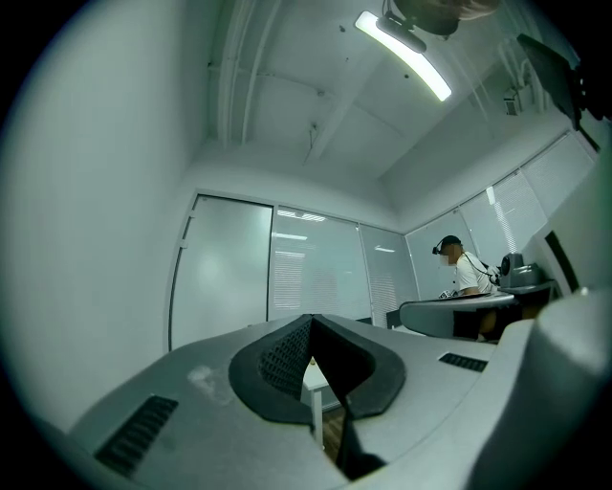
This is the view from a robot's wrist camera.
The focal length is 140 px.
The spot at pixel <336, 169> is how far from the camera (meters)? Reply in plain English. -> About 2.42 meters from the camera.
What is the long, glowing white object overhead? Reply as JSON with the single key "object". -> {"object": "ceiling light"}
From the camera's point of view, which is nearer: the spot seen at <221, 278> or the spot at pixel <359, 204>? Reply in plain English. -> The spot seen at <221, 278>, by the look of it.
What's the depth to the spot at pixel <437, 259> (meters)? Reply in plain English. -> Approximately 1.98 meters.
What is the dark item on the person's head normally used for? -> Covering or shading the head
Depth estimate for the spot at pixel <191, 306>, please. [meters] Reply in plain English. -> The depth is 1.01 meters.
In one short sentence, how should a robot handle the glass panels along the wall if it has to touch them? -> Touch them gently and avoid knocking them, since glass can crack or break.
